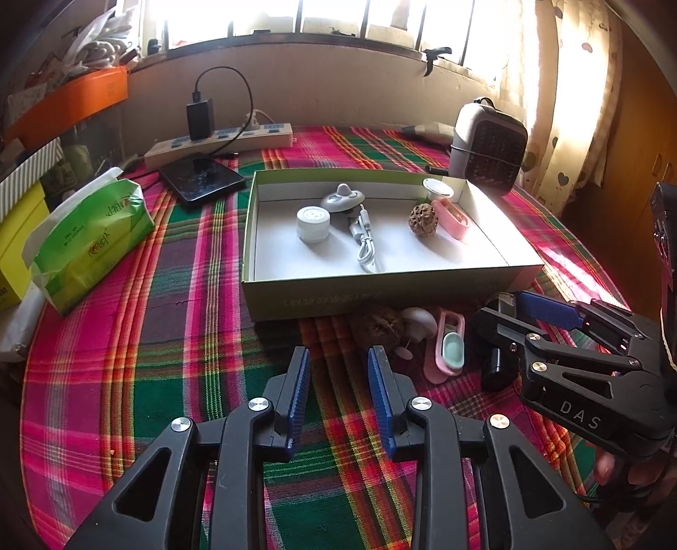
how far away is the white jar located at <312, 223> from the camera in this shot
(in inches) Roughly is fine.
The distance from the camera to the white jar located at <312, 223> is 8 inches.

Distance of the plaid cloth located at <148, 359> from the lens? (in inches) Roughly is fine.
Measured from the camera, the plaid cloth located at <148, 359> is 5 inches away.

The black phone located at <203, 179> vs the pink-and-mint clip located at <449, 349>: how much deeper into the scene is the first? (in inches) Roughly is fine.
Relative to the camera, the black phone located at <203, 179> is deeper than the pink-and-mint clip located at <449, 349> by 5 inches.

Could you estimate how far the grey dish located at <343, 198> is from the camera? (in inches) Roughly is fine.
The z-distance from the camera to the grey dish located at <343, 198> is 9 inches.

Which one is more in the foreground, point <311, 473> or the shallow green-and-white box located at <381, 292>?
Between point <311, 473> and the shallow green-and-white box located at <381, 292>, the one more in the foreground is point <311, 473>.

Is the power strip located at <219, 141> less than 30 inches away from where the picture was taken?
yes

